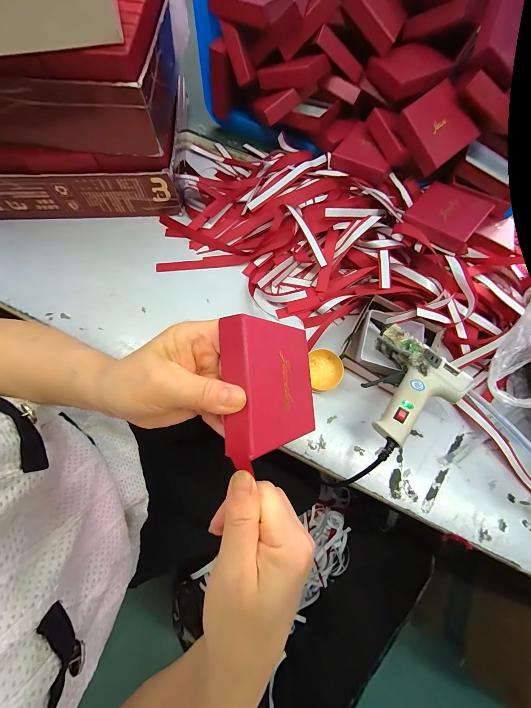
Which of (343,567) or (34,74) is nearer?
(34,74)

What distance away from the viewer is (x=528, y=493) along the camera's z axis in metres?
0.314

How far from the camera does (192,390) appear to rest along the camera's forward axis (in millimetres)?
155

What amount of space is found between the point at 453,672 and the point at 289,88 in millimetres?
1559

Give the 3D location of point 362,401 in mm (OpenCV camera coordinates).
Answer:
(126, 62, 343)

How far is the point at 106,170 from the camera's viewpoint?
35.4cm

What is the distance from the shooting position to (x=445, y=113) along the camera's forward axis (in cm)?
36.7

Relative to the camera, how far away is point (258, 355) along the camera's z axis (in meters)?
0.178

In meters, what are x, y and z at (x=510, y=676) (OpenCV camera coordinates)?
(0.494, 0.650, 0.532)

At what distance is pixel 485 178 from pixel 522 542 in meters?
0.487

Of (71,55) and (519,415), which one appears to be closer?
(71,55)

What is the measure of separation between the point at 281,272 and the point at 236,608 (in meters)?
0.358

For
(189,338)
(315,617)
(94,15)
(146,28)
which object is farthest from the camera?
(315,617)

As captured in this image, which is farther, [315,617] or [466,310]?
[315,617]

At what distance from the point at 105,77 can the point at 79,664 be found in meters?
0.497

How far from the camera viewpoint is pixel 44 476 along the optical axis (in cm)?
19.0

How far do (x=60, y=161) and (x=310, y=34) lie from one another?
0.396m

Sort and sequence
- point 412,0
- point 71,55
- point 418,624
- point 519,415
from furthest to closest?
point 418,624
point 412,0
point 519,415
point 71,55

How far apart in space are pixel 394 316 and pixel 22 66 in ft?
1.556

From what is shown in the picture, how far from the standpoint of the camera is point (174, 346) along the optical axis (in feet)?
0.542

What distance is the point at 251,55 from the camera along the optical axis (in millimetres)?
396

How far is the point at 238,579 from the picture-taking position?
0.139 metres

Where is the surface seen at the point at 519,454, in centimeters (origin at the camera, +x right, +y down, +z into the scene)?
(31.6, 12.5, 32.8)
